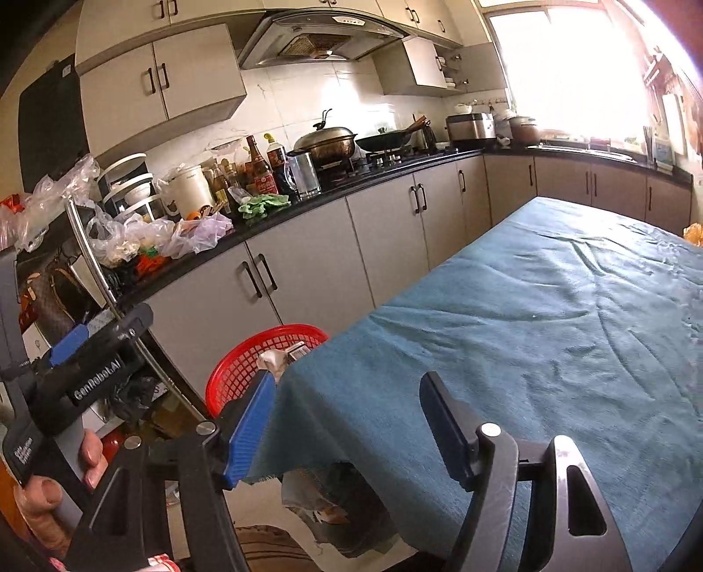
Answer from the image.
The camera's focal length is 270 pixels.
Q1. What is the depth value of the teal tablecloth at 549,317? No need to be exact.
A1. 21 centimeters.

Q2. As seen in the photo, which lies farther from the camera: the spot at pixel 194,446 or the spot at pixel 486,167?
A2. The spot at pixel 486,167.

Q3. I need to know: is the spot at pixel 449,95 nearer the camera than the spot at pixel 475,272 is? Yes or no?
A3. No.

